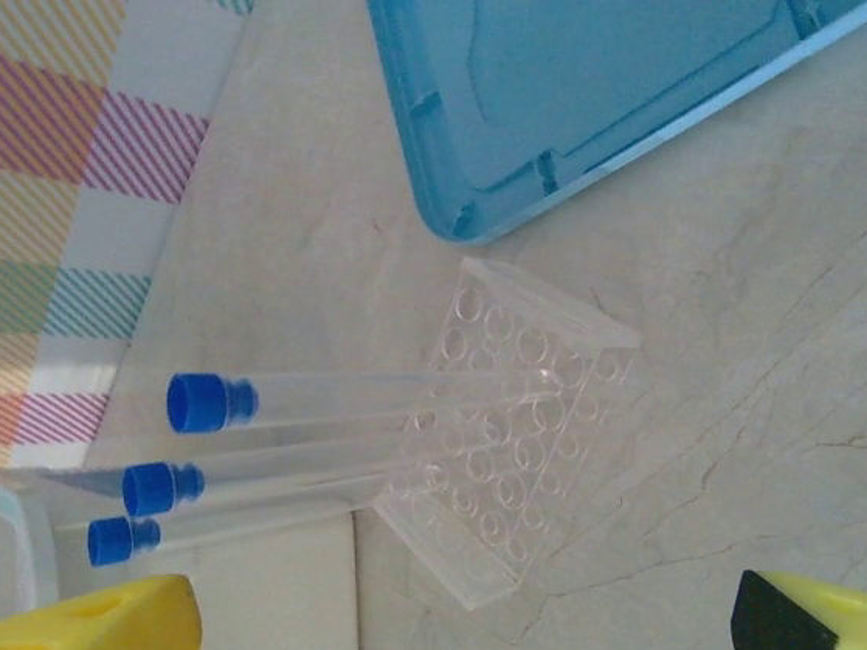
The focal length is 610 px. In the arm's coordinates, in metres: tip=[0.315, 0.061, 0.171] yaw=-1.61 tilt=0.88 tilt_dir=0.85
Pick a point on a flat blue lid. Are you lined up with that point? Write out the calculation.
Flat blue lid: pixel (621, 93)
Spot straight below the gripper: (781, 487)
Error right in the picture ~ -0.050 m
Error up in the picture ~ 0.153 m
Picture right, in the arm's axes = (cos(yaw), sin(yaw)) = (cos(-1.61), sin(-1.61)) = (-0.039, -0.999)
Picture up, in the arm's axes = (-sin(yaw), cos(yaw)) = (0.999, -0.039)
Move = error right * picture right + error up * picture up = -0.050 * (-0.039, -0.999) + 0.153 * (0.999, -0.039) = (0.155, 0.044) m
Goal = tip + move = (0.315, 0.061) + (0.155, 0.044) = (0.470, 0.105) m
Distance to move = sqrt(0.155**2 + 0.044**2) = 0.161 m
Lined up (within 0.02 m)? 0.161 >= 0.02, so no
